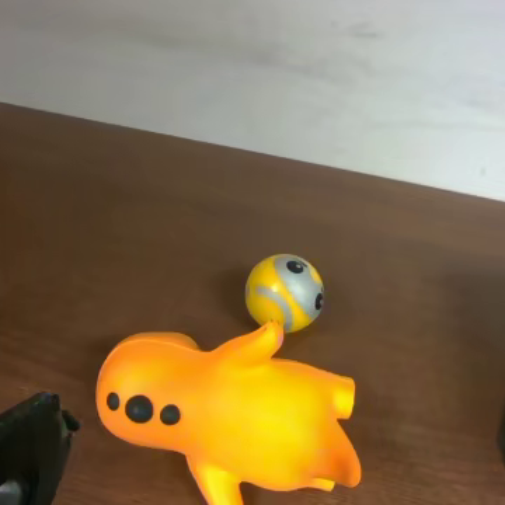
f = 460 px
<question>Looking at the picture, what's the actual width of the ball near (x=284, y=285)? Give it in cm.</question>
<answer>The span of the ball near (x=284, y=285) from edge to edge is 5.4 cm.</answer>
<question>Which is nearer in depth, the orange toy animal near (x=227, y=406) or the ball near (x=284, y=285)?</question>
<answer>When the orange toy animal near (x=227, y=406) and the ball near (x=284, y=285) are compared by distance to the camera, the closer is the orange toy animal.</answer>
